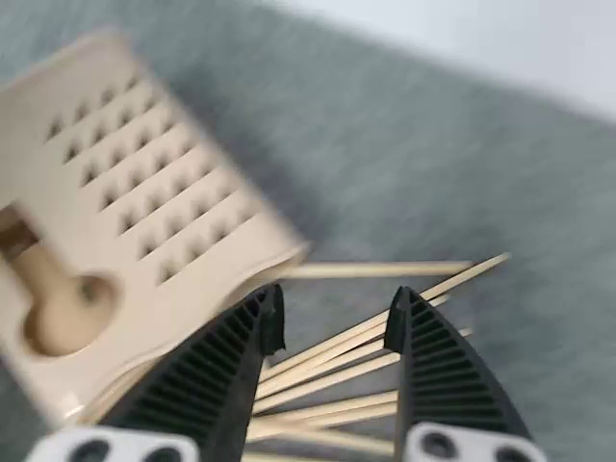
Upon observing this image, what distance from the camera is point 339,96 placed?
1.009 feet

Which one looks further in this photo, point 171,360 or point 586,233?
point 586,233

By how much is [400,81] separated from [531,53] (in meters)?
0.10

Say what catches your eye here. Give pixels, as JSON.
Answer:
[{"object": "chopstick fan", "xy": [385, 356]}]

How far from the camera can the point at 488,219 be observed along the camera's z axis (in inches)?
11.56

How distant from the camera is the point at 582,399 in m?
0.27

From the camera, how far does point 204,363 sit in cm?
9.7

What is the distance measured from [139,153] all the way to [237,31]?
133mm

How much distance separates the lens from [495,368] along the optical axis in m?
0.27

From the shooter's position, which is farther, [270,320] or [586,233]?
[586,233]

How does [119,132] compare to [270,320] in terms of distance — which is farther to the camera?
[119,132]

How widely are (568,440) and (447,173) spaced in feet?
0.60

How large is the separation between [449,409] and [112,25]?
336 mm

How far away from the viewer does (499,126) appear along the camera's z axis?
12.16 inches

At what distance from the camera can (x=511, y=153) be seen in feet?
1.00

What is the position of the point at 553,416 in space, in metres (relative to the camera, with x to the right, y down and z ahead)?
(0.155, 0.117, 0.270)

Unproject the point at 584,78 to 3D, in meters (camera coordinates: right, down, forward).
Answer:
(0.208, -0.109, 0.323)

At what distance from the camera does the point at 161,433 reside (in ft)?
0.26
